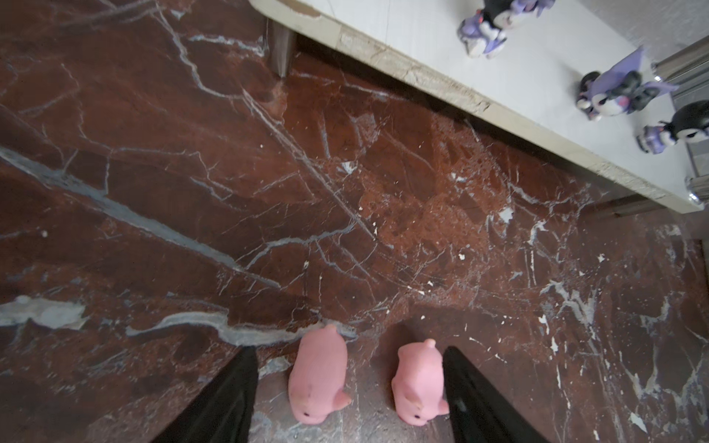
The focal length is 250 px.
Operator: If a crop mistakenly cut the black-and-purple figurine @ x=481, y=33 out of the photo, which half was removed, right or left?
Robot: right
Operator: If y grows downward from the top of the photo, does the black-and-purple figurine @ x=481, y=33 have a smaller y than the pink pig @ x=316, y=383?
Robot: yes
